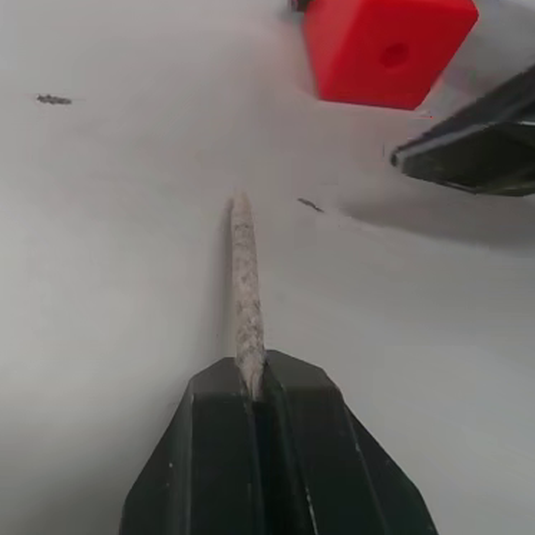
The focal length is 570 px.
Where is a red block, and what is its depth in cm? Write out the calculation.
Pixel: (383, 36)
Edges: (307, 43), (461, 43)
Size in pixels = 461 − 307 = 154 px
Physical size ≈ 4.1 cm
Distance from the camera = focal length × physical size ÷ size in pixels = 570 × 4.1 ÷ 154 = 15.2 cm
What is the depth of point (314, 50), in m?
0.158
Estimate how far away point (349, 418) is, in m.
0.070
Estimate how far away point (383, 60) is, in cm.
14.7
